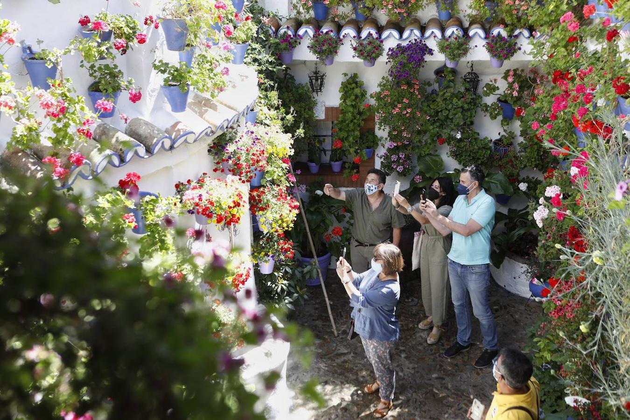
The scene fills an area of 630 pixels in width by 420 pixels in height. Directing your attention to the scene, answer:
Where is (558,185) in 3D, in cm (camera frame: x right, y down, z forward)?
(209, -21, 477)

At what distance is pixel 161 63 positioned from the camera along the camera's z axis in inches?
140

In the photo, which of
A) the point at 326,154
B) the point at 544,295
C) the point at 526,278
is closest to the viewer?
the point at 544,295

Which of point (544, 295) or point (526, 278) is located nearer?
point (544, 295)

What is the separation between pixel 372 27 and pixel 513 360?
4.60 m

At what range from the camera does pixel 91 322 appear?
101 cm

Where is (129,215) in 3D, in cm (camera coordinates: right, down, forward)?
(-93, 3, 279)

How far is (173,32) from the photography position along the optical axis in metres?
3.57

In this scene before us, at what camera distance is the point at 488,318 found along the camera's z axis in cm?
525

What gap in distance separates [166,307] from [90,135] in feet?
6.41

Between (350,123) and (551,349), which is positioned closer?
(551,349)

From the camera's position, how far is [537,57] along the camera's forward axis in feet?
16.6

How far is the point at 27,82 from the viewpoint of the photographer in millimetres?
2770

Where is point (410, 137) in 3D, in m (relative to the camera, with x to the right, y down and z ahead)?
(1.23, -0.93, 7.15)

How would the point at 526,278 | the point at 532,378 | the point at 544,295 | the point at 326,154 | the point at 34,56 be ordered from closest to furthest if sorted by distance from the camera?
the point at 34,56, the point at 532,378, the point at 544,295, the point at 526,278, the point at 326,154

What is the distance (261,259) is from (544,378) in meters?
2.66

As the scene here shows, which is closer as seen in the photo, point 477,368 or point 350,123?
point 477,368

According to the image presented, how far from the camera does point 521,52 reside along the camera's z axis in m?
6.35

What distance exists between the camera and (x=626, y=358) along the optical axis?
2771 mm

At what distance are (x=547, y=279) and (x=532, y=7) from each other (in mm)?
2637

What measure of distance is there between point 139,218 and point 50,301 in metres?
2.10

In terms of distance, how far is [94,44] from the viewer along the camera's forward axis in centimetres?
296

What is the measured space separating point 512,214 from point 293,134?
2910mm
